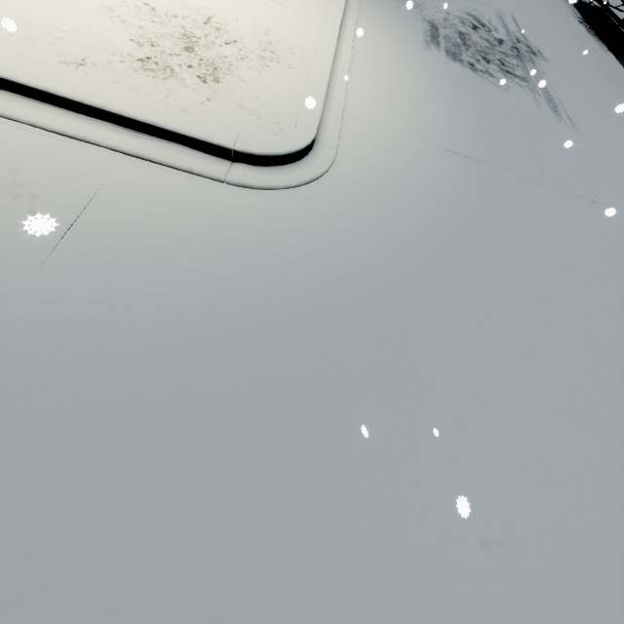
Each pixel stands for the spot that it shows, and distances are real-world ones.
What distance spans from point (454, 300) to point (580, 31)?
19.7 m

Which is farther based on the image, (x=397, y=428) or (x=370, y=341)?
(x=370, y=341)

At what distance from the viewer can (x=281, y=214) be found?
4.21m

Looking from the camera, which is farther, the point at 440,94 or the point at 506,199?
the point at 440,94

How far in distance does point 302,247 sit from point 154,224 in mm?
1768

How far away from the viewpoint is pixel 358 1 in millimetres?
8766

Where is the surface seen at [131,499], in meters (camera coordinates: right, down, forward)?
(-1.38, 1.44, 2.39)

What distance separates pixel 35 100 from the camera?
13.1 feet

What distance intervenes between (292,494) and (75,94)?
527 centimetres

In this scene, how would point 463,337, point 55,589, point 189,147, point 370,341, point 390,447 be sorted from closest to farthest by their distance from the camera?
point 55,589 < point 390,447 < point 370,341 < point 463,337 < point 189,147

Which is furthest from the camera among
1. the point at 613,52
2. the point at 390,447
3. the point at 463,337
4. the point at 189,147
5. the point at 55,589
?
the point at 613,52

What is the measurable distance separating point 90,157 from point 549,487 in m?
6.51

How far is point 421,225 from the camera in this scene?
486cm

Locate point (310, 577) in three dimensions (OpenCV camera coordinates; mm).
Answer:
(-11, 2079, 2441)

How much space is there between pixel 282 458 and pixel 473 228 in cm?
463

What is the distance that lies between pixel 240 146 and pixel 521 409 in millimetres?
4848

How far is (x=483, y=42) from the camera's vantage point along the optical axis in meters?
10.1

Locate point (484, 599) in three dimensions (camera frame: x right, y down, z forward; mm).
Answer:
(1467, 2448, 2660)

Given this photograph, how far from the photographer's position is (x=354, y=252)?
4.23 meters

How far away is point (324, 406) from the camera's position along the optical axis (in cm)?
312

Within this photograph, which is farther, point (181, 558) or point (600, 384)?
point (600, 384)

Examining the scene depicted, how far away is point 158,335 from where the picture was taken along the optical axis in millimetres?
3029

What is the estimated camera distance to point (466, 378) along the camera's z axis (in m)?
3.69
